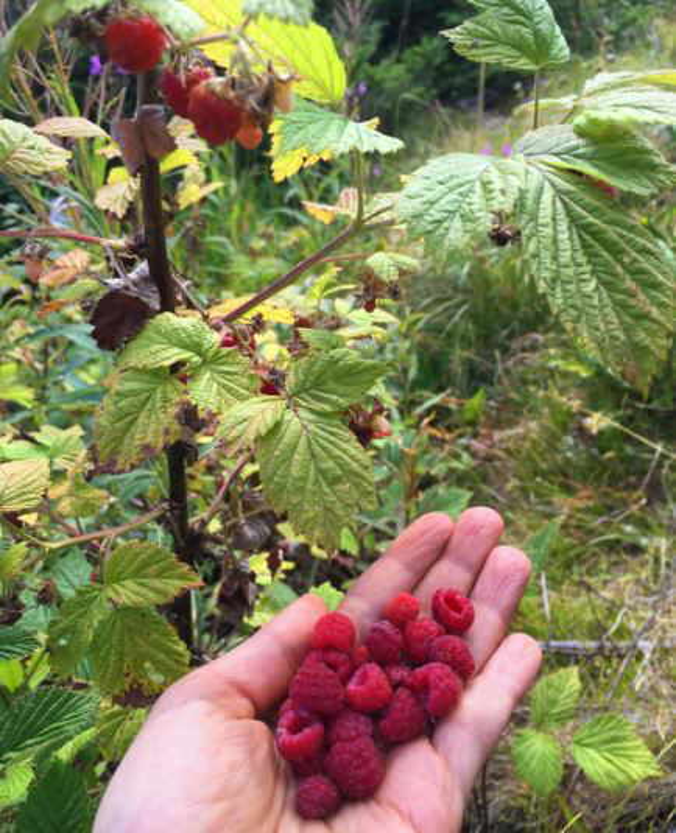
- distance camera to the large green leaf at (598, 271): 31.6 cm
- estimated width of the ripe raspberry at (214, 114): 1.6 cm
